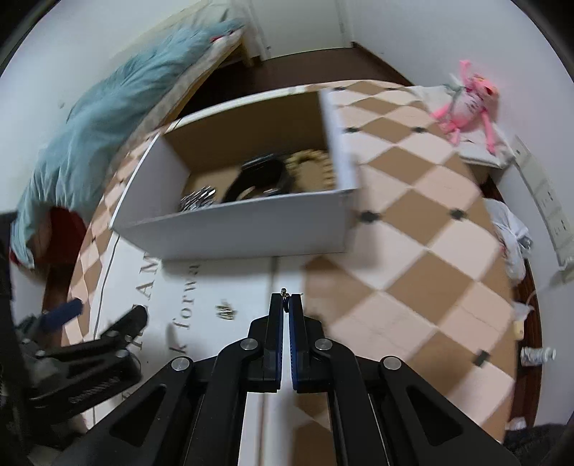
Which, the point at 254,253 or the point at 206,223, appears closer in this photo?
the point at 206,223

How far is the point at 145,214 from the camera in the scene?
177 millimetres

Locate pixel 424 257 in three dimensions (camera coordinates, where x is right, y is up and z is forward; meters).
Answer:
(0.104, -0.010, 0.142)

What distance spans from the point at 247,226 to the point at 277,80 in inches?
66.33

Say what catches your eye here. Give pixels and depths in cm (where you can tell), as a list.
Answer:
- open white cardboard box [244, 229]: 13.4 cm
- pink plush toy [470, 100]

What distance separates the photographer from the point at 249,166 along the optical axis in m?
0.180

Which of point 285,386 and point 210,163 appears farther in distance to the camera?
point 210,163

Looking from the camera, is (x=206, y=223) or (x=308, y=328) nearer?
(x=308, y=328)

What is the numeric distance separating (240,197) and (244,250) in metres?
0.065

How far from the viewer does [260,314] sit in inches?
6.07

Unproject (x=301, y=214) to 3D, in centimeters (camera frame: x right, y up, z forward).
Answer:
(0.8, 1.6, 11.7)

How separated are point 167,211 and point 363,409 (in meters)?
0.232

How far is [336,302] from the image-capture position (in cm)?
14.5

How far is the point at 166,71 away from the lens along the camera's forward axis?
19.70 inches

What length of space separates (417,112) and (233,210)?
273 millimetres

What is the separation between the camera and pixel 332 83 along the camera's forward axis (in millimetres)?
286

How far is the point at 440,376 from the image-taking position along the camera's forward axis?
102 millimetres

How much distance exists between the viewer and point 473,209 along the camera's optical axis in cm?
14.5
